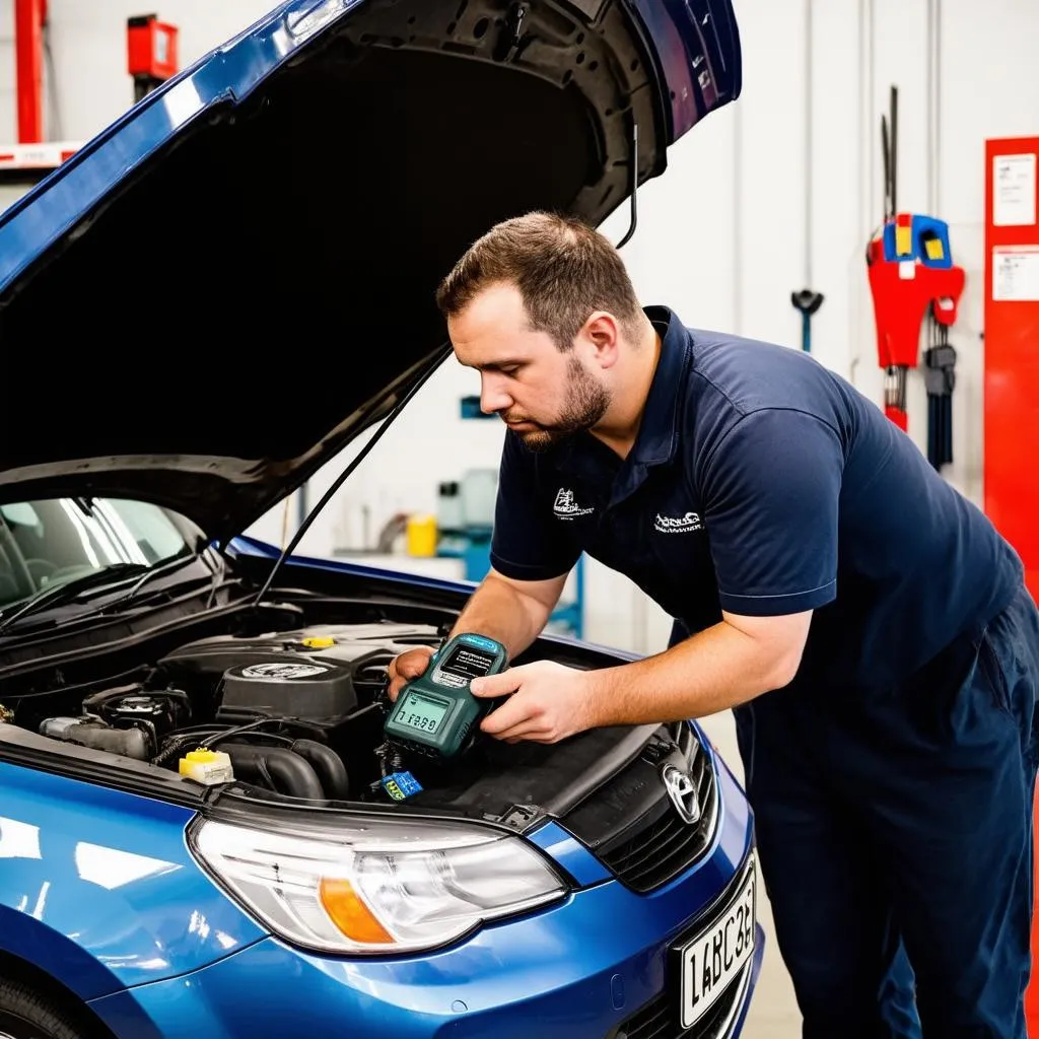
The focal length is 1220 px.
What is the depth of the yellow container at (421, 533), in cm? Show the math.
Opposite edges: (421, 514), (421, 557)
True span ≈ 19.3 cm
Span in pixels = 557 - 514 = 43 px
Distance = focal length * true span / span in pixels = 1220 * 19.3 / 43 = 547.6 cm
